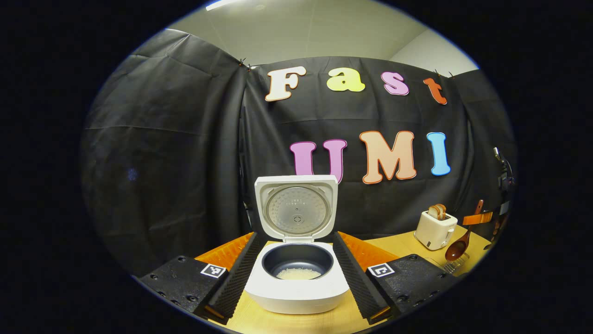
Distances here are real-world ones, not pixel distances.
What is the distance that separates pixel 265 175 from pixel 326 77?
780mm

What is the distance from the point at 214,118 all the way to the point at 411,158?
1063 millimetres

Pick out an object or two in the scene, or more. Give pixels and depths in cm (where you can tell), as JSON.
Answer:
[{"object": "bench", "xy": [398, 246], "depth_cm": 48.4}, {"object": "spoon", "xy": [458, 246]}, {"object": "rice cooker", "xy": [296, 259], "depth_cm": 42.0}]

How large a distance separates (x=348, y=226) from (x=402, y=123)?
2.394ft

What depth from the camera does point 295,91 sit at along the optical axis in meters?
0.800

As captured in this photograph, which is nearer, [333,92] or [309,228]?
[309,228]

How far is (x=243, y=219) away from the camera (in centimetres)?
77.3

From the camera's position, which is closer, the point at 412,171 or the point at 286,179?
the point at 286,179

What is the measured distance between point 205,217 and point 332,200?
53.6 centimetres

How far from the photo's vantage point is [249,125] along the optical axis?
0.798 m

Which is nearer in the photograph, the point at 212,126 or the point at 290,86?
the point at 212,126

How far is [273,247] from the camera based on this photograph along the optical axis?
1.348ft

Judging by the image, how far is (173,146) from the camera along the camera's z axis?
1.307 ft

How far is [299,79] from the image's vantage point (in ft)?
2.597

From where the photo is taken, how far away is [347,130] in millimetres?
726

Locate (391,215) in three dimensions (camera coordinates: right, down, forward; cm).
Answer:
(54.2, 30.1, 67.7)

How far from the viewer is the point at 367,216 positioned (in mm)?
715

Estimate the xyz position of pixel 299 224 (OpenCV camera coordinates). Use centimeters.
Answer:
(1.1, 19.2, 42.3)
